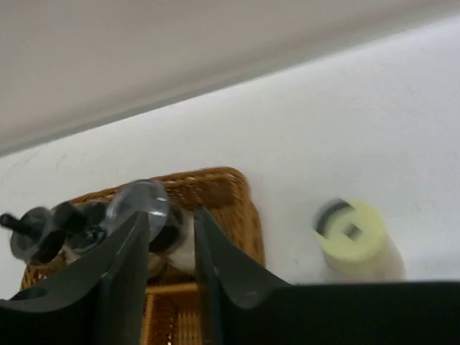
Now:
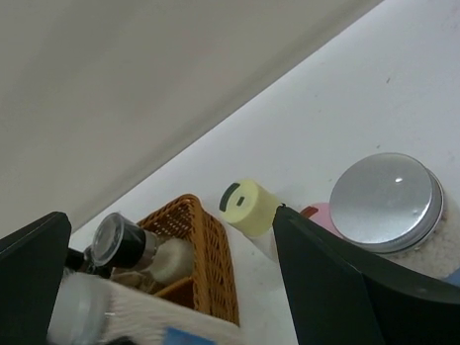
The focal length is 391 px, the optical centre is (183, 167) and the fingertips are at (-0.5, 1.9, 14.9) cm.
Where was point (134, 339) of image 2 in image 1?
out of view
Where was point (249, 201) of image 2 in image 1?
[370, 237]
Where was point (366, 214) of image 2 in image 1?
out of view
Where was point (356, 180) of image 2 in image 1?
out of view
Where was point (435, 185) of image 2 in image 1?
out of view
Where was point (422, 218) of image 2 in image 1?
out of view
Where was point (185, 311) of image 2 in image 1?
out of view
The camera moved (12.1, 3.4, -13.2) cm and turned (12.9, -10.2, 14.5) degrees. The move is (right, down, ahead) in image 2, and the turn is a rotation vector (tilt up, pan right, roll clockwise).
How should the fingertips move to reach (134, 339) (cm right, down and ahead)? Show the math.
In image 1: out of view, so can't triangulate
Estimated depth ≈ 22.7 cm
Right of the camera = (x - centre x) × depth / focal length = (134 - 183) × 22.7 / 391 = -2.8 cm
Down from the camera = (y - centre y) × depth / focal length = (339 - 167) × 22.7 / 391 = 10.0 cm
From the fingertips = (right, down, depth) - fingertips = (-2.8, 10.0, 22.7) - (-0.5, 1.9, 14.9) = (-2.3, 8.1, 7.8) cm
Between the fingers? no
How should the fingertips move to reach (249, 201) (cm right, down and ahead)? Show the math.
In image 1: (370, 237)
Lens distortion: small
Corrected for the turn = (370, 237) rotated by (-12.9, 10.2, -14.5) degrees = (506, 277)
Disparity in x = 506 - 249 = 257 px
Pixels from centre = 506 - 183 = 323 px
Depth = (focal length × move right - pixels from centre × move ahead) / disparity = (391 × 12.1 - 323 × (-13.2)) / 257 = (4731.1 - (-4263.6)) / 257 = 8994.7 / 257 = 35.0 cm
Right of the camera = (x - centre x) × depth / focal length = (249 - 183) × 35.0 / 391 = 5.9 cm
Down from the camera = (y - centre y) × depth / focal length = (201 - 167) × 35.0 / 391 = 3.0 cm
From the fingertips = (right, down, depth) - fingertips = (5.9, 3.0, 35.0) - (-0.5, 1.9, 14.9) = (6.4, 1.1, 20.1) cm
Between the fingers? no
